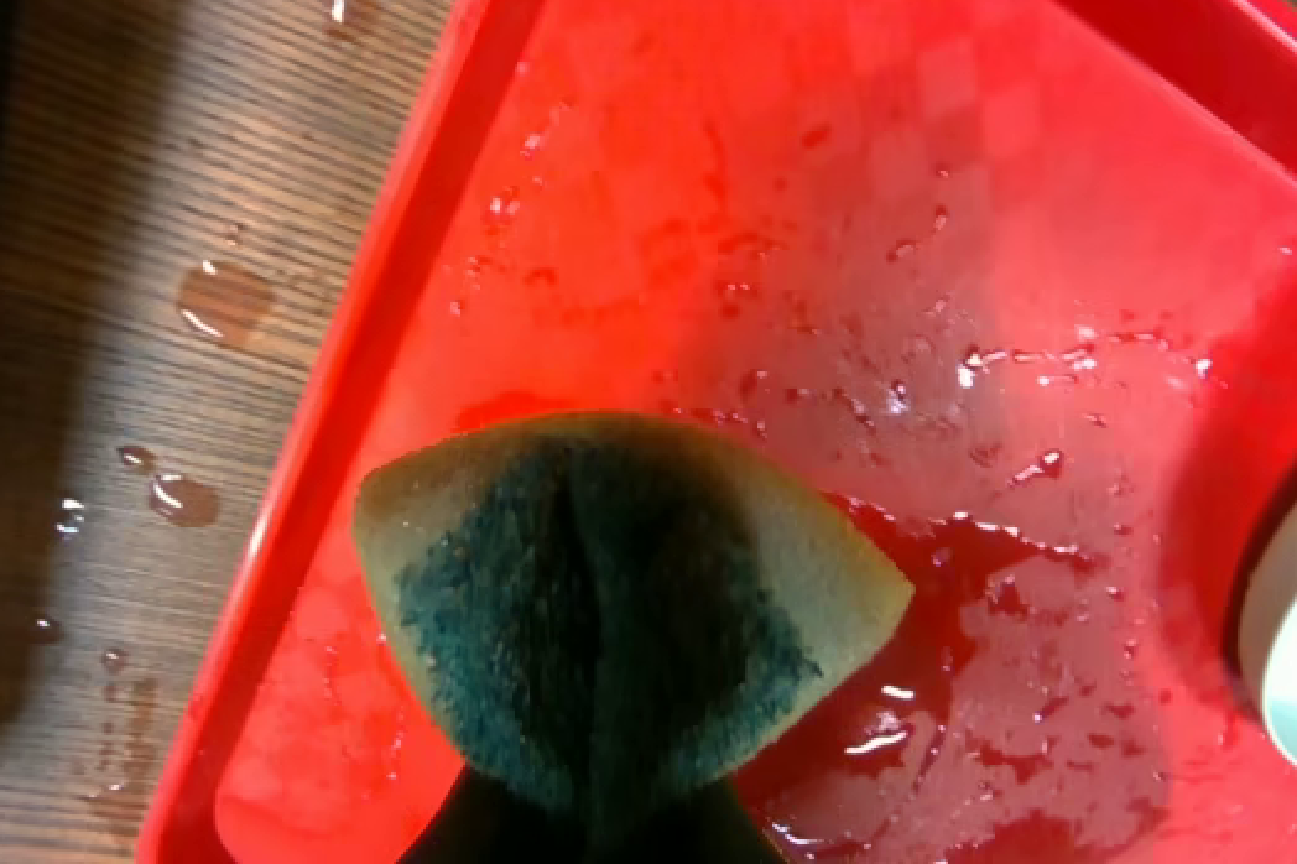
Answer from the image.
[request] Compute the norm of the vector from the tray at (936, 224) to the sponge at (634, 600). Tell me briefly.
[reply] 0.128 m
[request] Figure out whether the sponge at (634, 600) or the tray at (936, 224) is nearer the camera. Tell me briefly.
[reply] The sponge sits closer.
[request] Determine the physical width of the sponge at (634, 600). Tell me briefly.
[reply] My estimate is 0.046 m.
